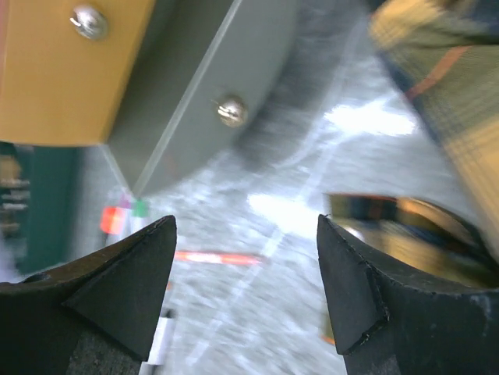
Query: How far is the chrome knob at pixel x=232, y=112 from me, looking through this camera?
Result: Somewhere near 8.7 inches.
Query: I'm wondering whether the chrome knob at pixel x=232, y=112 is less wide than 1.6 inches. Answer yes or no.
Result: Yes.
